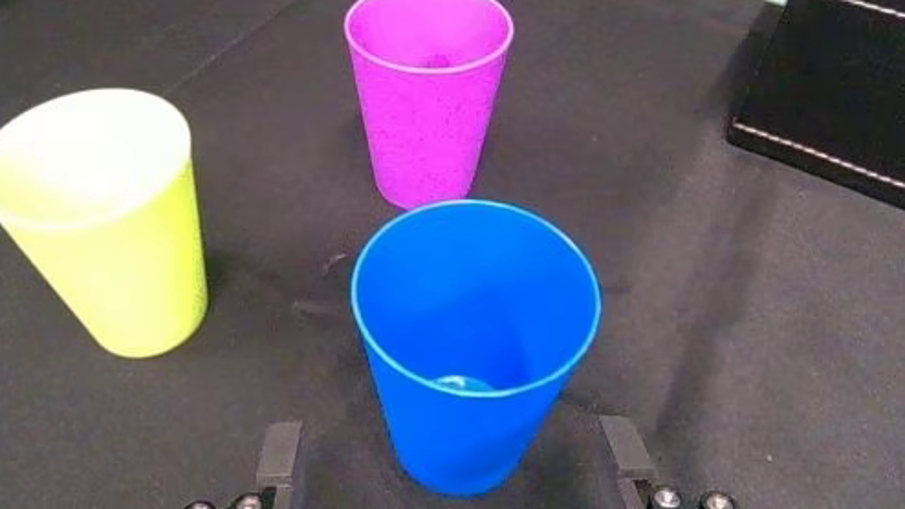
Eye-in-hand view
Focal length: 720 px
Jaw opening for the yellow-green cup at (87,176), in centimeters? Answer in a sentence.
Side to side, the width of the yellow-green cup at (87,176) is about 5.9 cm.

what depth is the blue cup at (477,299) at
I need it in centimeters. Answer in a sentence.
In this image, the depth of the blue cup at (477,299) is roughly 23.4 cm.

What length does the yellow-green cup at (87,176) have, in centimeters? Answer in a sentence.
In the real world, the longest dimension of the yellow-green cup at (87,176) is about 9.1 cm.

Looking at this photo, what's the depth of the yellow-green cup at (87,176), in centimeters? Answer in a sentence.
The yellow-green cup at (87,176) appears at a camera distance of 24.8 cm.

